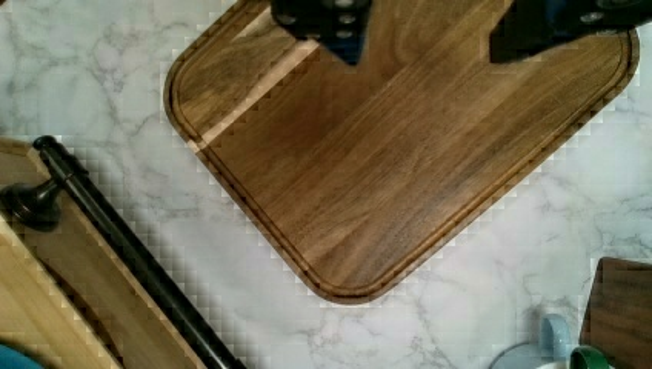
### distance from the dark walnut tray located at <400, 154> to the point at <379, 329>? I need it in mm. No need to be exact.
168 millimetres

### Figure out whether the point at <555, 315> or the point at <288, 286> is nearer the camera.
the point at <555, 315>

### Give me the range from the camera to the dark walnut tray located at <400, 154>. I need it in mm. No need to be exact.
447 millimetres

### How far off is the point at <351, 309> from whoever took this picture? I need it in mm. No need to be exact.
455 millimetres

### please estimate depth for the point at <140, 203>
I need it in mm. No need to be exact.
486 millimetres

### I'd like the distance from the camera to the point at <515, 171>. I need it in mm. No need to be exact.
440 millimetres

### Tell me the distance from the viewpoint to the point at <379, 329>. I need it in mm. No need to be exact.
452 millimetres

